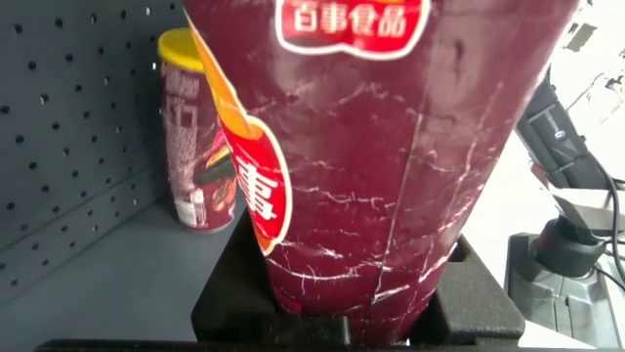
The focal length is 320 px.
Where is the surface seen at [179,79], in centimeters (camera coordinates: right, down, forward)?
(-9.8, -7.3, 23.6)

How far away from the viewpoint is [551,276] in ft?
1.619

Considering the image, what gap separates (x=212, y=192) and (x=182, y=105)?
0.091 meters

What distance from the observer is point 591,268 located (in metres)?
0.484

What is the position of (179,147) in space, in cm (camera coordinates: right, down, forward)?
(-11.4, -2.7, 27.5)

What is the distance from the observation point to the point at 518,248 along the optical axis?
0.529 meters

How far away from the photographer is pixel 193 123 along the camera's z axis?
0.257 metres

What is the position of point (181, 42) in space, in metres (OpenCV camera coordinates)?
(-0.099, -0.103, 0.241)

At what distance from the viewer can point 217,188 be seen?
1.005 ft

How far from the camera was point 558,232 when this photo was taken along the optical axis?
479 millimetres

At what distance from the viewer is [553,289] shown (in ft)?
1.567

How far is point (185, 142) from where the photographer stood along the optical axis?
0.270 m

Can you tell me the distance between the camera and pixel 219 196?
313mm
